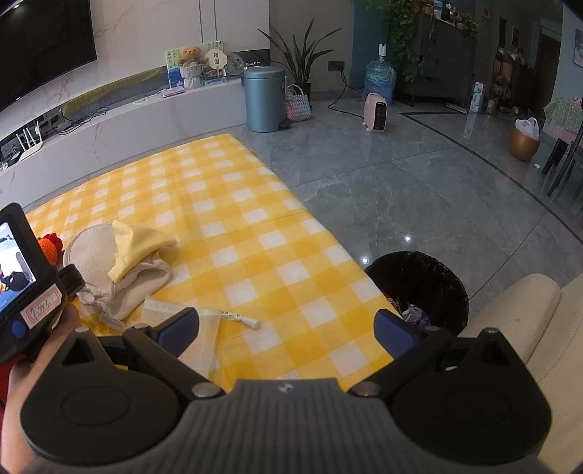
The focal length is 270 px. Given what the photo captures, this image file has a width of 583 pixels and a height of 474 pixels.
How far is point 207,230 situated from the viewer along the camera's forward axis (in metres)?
0.336

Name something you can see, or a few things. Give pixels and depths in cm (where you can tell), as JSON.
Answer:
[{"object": "black-lined waste bin", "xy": [419, 288], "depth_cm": 54.1}, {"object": "white mesh pouch", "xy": [199, 346]}]

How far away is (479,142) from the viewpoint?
1.601 metres

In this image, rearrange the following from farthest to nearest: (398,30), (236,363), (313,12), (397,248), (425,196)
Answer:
(398,30), (313,12), (425,196), (397,248), (236,363)

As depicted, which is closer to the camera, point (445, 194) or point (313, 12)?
point (445, 194)

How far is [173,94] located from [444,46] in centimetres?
235.9

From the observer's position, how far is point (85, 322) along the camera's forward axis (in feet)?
0.771

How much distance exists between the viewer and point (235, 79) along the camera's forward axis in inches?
57.41

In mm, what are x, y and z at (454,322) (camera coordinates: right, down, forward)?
(325, 151, 447)

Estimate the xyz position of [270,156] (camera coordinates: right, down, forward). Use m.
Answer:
(-0.086, -0.431, 1.287)

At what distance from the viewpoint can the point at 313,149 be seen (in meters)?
1.338

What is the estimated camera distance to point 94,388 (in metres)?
0.046

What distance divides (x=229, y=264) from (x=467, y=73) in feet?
10.762

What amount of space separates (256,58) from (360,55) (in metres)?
0.925

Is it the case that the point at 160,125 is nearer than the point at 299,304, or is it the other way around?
the point at 299,304

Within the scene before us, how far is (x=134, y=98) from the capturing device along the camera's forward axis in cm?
135.7

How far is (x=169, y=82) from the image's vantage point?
1.384 meters

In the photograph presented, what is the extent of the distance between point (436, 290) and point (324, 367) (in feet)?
1.335
